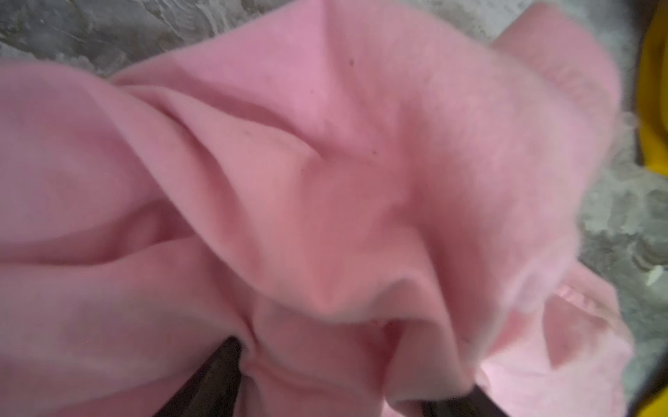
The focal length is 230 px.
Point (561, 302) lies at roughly 12 centimeters from the camera.
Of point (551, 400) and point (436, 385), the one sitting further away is point (551, 400).
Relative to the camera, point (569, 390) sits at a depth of 12 centimeters.
